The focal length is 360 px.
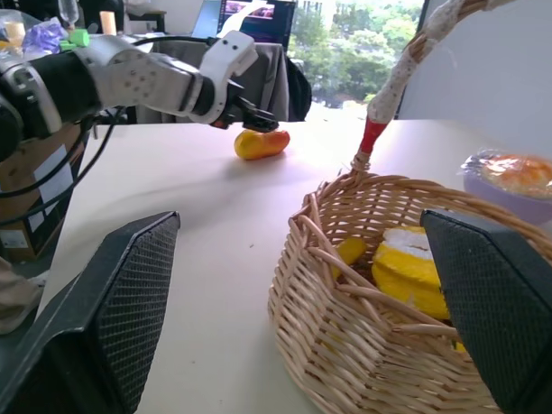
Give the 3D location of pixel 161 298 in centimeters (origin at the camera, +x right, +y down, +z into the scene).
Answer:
(-2.7, 2.2, 8.4)

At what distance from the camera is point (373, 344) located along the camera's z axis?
0.614 feet

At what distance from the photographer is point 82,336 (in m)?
0.05

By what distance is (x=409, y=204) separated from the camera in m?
0.34

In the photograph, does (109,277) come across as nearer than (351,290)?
Yes

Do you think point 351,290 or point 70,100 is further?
point 70,100

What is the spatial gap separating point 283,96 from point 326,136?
365 mm

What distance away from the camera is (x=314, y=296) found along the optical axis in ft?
0.70

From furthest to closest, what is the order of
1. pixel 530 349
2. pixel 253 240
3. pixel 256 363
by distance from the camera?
pixel 253 240 → pixel 256 363 → pixel 530 349

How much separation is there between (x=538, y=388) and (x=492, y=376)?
11mm

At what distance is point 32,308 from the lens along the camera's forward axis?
0.99 metres

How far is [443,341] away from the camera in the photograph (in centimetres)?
17.4

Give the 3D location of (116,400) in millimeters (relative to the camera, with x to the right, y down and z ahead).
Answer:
(-28, 35, 63)

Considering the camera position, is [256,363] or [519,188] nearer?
[256,363]

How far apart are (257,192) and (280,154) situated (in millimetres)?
141

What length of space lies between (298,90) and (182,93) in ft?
2.37

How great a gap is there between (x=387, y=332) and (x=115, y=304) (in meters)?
0.15

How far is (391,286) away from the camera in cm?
30.0

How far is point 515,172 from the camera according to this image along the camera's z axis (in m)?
0.46

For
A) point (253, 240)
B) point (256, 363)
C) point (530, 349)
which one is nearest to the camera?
point (530, 349)

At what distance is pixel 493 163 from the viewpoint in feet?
1.57

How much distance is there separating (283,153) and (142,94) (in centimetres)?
29.6

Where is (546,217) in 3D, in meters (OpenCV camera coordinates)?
(0.345, 0.014, 0.456)
